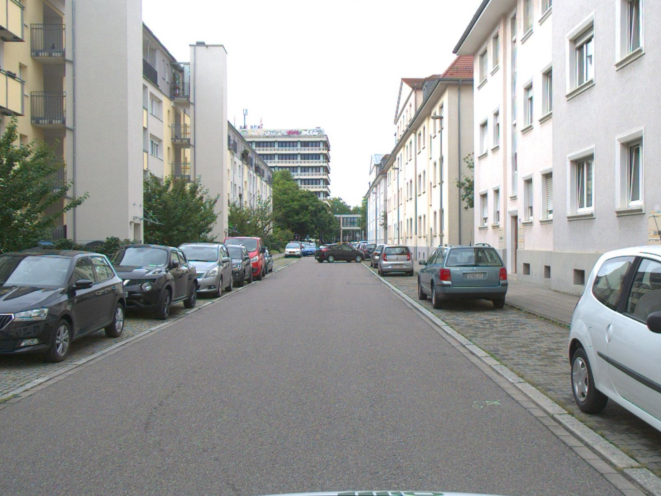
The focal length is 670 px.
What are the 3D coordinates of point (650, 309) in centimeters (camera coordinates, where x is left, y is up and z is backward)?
(-257, -47, -528)

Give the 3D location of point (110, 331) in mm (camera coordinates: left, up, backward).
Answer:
(3835, -1383, -11815)

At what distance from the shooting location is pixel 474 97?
31565 millimetres

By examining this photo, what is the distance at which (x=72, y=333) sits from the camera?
387 inches

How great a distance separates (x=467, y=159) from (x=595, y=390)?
1310 inches

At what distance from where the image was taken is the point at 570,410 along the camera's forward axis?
6.13 metres

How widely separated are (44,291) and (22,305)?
0.67 meters

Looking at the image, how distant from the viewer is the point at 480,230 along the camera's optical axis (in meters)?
30.6

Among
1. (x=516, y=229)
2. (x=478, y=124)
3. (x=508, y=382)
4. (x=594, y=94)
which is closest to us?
(x=508, y=382)

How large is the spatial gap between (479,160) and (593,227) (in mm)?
15080

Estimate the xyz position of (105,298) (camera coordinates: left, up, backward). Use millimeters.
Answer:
(3651, -773, -10972)

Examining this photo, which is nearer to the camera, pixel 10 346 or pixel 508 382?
pixel 508 382

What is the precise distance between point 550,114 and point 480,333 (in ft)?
36.7

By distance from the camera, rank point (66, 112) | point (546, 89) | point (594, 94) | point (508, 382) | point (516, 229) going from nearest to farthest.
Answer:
point (508, 382) → point (594, 94) → point (546, 89) → point (516, 229) → point (66, 112)

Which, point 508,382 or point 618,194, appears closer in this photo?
point 508,382

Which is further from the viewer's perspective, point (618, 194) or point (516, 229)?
point (516, 229)

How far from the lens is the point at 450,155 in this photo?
3816 centimetres

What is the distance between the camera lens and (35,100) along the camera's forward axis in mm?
29022

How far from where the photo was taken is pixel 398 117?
64230mm

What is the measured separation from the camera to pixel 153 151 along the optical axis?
48.9 metres

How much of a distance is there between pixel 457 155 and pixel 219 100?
2251 centimetres

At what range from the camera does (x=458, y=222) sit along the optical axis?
38.2m

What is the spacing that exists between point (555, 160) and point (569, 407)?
1390 centimetres
